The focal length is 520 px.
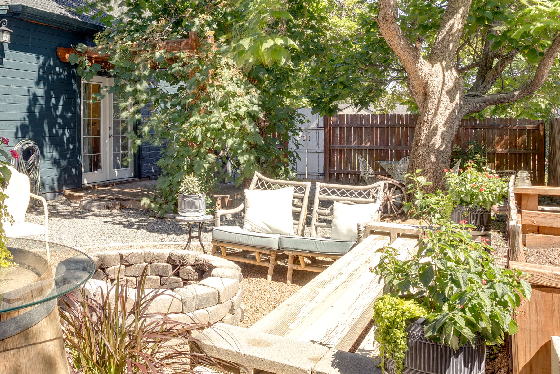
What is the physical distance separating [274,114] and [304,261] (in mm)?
3133

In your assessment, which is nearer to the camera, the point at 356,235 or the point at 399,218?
the point at 356,235

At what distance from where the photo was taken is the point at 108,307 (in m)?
1.73

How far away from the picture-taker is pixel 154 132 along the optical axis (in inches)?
340

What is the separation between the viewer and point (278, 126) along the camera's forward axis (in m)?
7.70

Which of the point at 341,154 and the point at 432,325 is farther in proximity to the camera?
the point at 341,154

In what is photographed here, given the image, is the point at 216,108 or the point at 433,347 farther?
the point at 216,108

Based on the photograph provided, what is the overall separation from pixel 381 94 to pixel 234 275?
23.1 feet

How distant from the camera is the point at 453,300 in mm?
1628

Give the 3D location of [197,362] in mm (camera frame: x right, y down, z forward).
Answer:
(-293, 590, 1804)

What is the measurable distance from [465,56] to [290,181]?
247 inches

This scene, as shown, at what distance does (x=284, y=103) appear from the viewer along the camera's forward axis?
7887mm

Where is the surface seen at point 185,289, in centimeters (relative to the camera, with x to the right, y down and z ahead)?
(-55, 57, 296)

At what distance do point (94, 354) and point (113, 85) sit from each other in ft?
26.2

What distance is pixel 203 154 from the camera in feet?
22.6

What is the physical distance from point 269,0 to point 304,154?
34.3 ft

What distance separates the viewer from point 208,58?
6.82 m

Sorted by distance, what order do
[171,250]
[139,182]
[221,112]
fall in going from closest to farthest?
[171,250] → [221,112] → [139,182]

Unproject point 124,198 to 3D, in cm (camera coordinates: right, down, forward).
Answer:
(-255, 18, 821)

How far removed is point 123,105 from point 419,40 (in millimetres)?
4437

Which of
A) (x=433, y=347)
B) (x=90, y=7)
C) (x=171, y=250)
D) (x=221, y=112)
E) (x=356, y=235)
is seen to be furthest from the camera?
(x=90, y=7)

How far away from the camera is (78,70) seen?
318 inches

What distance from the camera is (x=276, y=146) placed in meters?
7.76
